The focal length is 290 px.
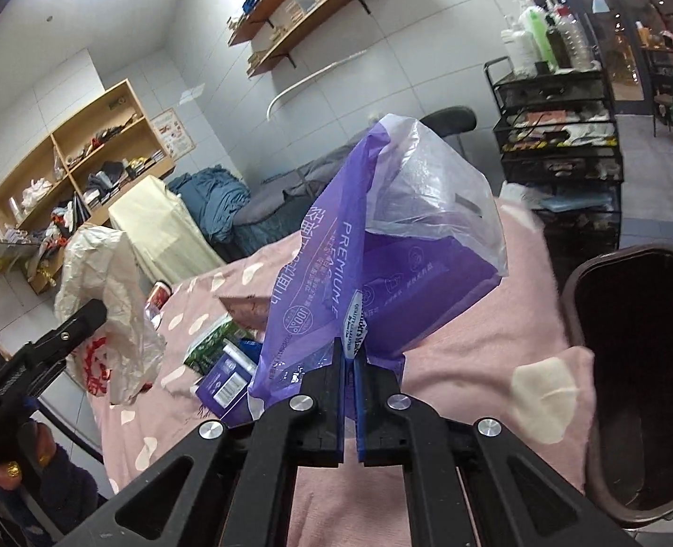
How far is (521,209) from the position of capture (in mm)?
383

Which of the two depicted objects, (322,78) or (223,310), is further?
(322,78)

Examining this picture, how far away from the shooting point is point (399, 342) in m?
0.125

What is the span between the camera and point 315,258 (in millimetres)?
127

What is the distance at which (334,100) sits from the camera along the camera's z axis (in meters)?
1.561

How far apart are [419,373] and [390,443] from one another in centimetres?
14.4

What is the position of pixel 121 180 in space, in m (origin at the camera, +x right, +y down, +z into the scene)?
(-1.564, -0.667, 1.594)

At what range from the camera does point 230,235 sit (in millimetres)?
1985

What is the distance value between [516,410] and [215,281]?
83.9cm

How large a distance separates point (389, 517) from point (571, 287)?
289mm

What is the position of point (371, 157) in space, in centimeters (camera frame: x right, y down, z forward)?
(1.4, -4.8, 11.3)

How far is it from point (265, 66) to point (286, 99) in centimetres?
31.2

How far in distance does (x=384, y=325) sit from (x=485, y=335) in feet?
0.408

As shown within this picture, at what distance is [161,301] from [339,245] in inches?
44.49

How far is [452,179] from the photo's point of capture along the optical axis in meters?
0.112

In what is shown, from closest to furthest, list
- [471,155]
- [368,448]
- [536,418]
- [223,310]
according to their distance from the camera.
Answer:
[368,448] → [536,418] → [223,310] → [471,155]

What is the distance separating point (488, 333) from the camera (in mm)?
199

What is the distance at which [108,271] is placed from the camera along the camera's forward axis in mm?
146

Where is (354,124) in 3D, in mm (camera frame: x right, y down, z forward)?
(101, -906, 1604)

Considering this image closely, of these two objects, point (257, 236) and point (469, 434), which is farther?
point (257, 236)

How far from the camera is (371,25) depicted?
1.042 metres

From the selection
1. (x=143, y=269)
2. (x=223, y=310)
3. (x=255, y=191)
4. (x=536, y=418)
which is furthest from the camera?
(x=255, y=191)

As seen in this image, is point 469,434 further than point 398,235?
No
